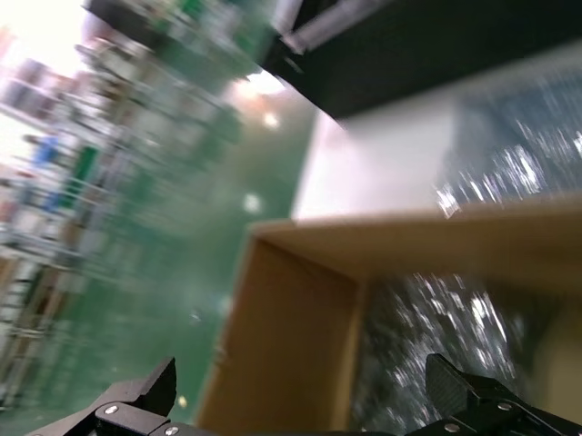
1. Calculate the distance from the spot at [313, 90] to the spot at [261, 187].
1) 367 centimeters
2) 50 centimeters
3) 97 centimeters
4) 189 centimeters
4
2. Estimate the camera's range to the spot at [313, 90].
1) 49 centimeters
2) 25 centimeters
1
3. When you look at this picture and think about how far things are from the camera, which would you say is nearer, the spot at [214, 222] or the spot at [70, 223]?
1) the spot at [70, 223]
2) the spot at [214, 222]
2
4. Could you estimate how far the spot at [489, 321] is from the camera?
1) 28 centimeters
2) 17 centimeters
1
5. From this vantage point, how far off is the spot at [202, 318]?
1) 122 centimeters
2) 65 centimeters
3) 230 centimeters
3
